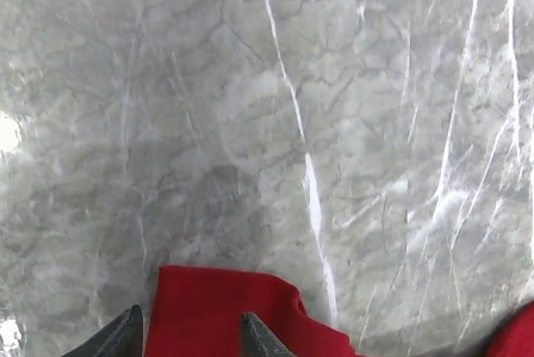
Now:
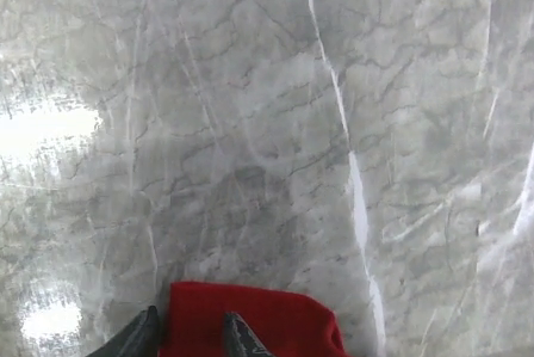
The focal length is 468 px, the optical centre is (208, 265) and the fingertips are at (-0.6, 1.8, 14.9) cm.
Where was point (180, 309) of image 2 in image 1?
[167, 290]
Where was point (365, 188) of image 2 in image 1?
[318, 183]
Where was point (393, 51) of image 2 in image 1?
[338, 72]
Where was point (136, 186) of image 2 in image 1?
[129, 182]
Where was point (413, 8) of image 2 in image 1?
[352, 38]
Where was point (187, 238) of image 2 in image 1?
[172, 227]
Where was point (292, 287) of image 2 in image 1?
[261, 268]
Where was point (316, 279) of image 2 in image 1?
[280, 262]
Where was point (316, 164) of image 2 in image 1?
[279, 163]
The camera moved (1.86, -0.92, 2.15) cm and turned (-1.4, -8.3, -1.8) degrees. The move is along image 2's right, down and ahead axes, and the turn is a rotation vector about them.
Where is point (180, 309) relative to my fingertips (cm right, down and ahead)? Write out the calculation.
Match in image 1: (167, 290)
Lens distortion: small
With the camera's turn undone = (167, 290) rotated by (1.4, 8.3, 1.8) degrees = (234, 278)
Parallax in x = 234 − 180 = 54 px
Pixels from centre = 234 − 208 = 26 px
Depth = (focal length × move right − pixels from centre × move ahead) / parallax = (468 × 1.86 − 26 × 2.15) / 54 = (870.48 − 55.9) / 54 = 814.58 / 54 = 15.1 cm
Right of the camera = (x − centre x) × depth / focal length = (180 − 208) × 15.1 / 468 = -0.9 cm
Down from the camera = (y − centre y) × depth / focal length = (309 − 265) × 15.1 / 468 = 1.4 cm
Offset = (right, down, depth) − fingertips = (-0.9, 1.4, 15.1) − (-0.6, 1.8, 14.9) = (-0.3, -0.4, 0.2) cm
If I closed now, would that point be between the fingertips? yes
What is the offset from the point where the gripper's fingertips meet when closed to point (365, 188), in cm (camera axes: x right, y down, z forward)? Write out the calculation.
Match in image 1: (318, 183)
Lens distortion: small
With the camera's turn undone = (318, 183) rotated by (1.4, 8.3, 1.8) degrees = (396, 172)
Parallax in x = 396 − 365 = 31 px
Pixels from centre = 396 − 208 = 188 px
Depth = (focal length × move right − pixels from centre × move ahead) / parallax = (468 × 1.86 − 188 × 2.15) / 31 = (870.48 − 404.2) / 31 = 466.28 / 31 = 15.0 cm
Right of the camera = (x − centre x) × depth / focal length = (365 − 208) × 15.0 / 468 = 5.0 cm
Down from the camera = (y − centre y) × depth / focal length = (188 − 265) × 15.0 / 468 = -2.5 cm
Offset = (right, down, depth) − fingertips = (5.0, -2.5, 15.0) − (-0.6, 1.8, 14.9) = (5.6, -4.3, 0.1) cm
If I closed now, would that point be between the fingertips? no
